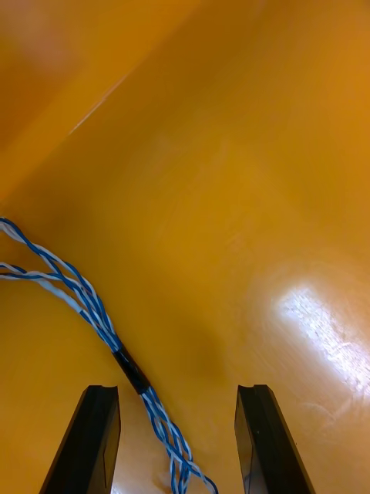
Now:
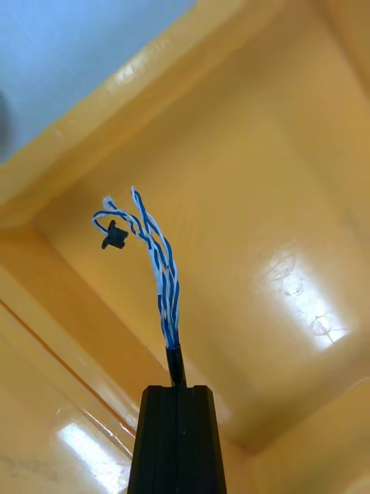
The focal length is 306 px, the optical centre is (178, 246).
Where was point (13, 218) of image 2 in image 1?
out of view
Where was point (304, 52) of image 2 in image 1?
[311, 36]
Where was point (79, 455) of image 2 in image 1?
out of view
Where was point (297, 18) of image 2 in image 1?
out of view
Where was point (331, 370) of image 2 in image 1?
out of view
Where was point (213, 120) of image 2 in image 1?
[143, 182]
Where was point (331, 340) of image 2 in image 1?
out of view
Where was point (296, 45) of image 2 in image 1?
[293, 22]
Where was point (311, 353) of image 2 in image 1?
out of view
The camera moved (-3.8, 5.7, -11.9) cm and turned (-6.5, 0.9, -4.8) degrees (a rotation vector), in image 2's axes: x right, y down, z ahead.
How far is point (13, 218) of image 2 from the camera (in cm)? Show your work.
Match in image 1: out of view, so can't triangulate
Depth by eye ≈ 19.8 cm
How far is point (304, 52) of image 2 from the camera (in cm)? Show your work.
Match in image 1: (311, 36)
Lens distortion: too large to triangulate
Depth by eye ≈ 22.1 cm
